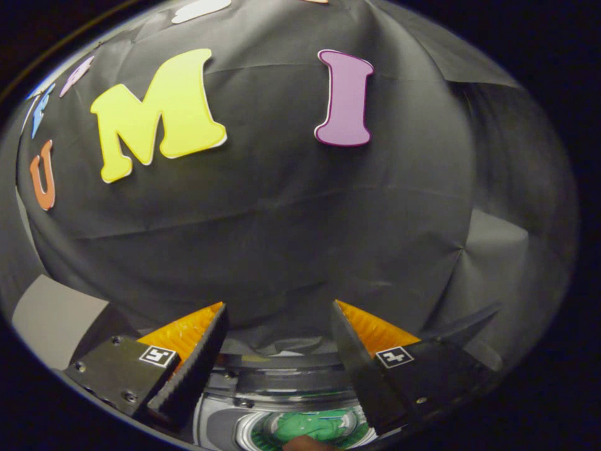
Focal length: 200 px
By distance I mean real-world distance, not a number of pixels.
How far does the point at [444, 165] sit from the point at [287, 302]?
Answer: 64.4 centimeters
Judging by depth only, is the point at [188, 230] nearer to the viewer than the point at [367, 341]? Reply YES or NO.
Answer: NO
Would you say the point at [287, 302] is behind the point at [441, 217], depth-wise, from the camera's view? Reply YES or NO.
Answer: YES
